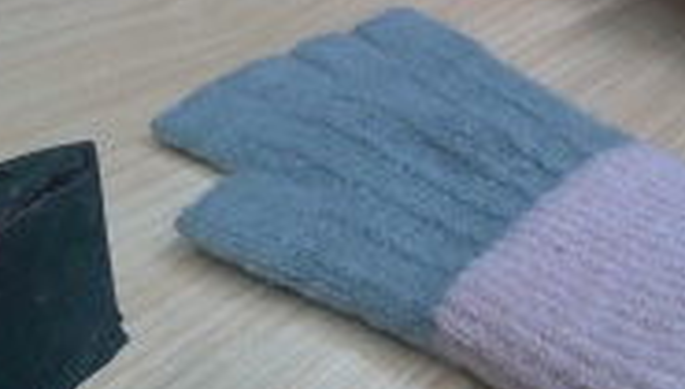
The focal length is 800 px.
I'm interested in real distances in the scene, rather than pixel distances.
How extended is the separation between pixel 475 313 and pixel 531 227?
26 mm

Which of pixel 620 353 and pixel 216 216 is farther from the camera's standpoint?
pixel 216 216

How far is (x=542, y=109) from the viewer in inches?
8.42

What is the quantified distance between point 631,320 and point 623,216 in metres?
0.029

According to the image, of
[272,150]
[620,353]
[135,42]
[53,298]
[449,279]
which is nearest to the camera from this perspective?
[53,298]

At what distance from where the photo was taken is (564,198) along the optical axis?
17.4cm

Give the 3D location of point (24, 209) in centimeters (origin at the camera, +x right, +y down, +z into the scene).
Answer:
(-2.9, 0.1, 7.8)

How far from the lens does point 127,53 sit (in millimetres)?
263

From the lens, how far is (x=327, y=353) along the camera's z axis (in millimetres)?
165

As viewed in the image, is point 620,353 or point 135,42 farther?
point 135,42

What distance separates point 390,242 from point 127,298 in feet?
0.189

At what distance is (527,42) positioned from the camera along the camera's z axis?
0.266m

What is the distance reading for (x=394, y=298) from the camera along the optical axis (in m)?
0.163

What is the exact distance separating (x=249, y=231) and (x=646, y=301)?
0.085 metres

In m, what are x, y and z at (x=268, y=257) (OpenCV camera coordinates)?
(-0.015, 0.013, 0.176)

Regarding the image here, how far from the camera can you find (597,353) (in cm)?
14.1

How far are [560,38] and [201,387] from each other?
0.175 m

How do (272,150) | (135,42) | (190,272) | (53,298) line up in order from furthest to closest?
(135,42)
(272,150)
(190,272)
(53,298)

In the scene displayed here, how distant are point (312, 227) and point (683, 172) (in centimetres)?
8.6

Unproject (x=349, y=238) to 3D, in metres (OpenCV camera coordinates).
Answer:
(0.002, 0.009, 0.176)

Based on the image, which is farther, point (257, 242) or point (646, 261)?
point (257, 242)

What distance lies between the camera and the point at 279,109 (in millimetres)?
218

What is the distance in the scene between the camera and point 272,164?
0.202 m
